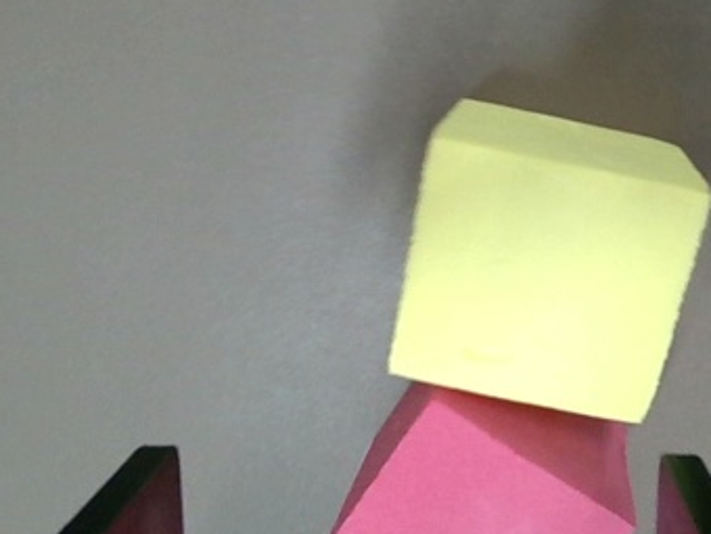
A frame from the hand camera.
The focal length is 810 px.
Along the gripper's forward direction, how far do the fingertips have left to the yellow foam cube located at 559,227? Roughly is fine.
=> That'd be 2 cm.
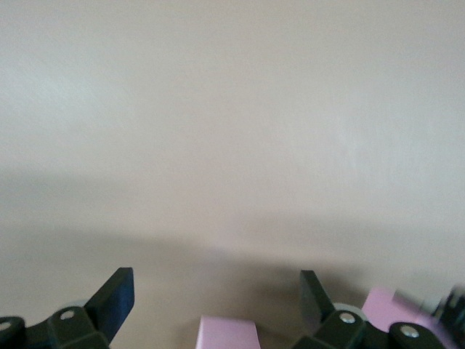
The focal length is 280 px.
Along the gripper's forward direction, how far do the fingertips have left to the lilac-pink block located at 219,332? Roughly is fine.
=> That'd be 11 cm.
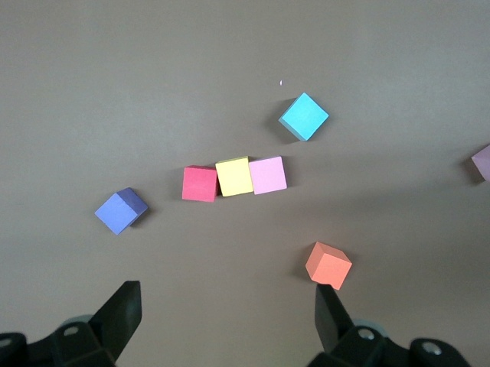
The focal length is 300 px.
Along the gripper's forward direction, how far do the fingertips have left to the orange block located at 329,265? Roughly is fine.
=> That'd be 39 cm.
